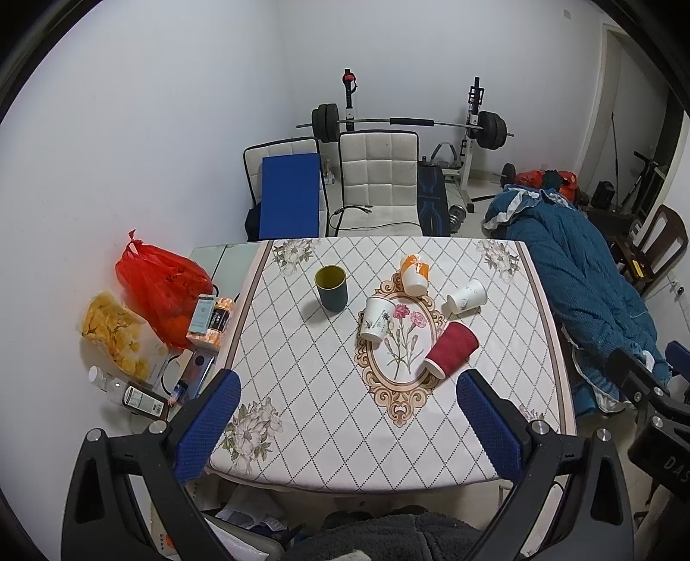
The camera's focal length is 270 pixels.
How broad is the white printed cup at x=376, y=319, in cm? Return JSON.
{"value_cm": 5.9}
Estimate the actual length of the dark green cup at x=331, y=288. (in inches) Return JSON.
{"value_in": 4.7}
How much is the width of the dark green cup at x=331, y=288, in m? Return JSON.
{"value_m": 0.066}
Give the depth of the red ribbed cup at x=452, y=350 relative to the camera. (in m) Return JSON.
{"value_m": 0.508}
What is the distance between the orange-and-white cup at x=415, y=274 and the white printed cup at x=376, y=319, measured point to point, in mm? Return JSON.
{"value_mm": 156}
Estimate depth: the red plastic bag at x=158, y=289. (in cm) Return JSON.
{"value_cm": 55.7}
